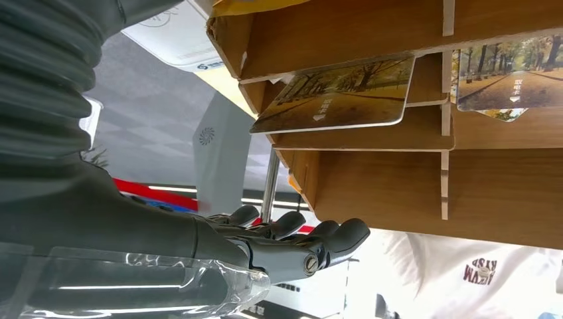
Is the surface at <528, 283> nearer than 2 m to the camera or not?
yes
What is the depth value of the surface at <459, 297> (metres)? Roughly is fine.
The camera is 0.68 m from the surface at <459, 297>.
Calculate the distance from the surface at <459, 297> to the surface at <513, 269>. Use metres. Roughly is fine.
Around 0.13 m, point to point.
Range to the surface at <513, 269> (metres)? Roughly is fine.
Close to 0.67 m.
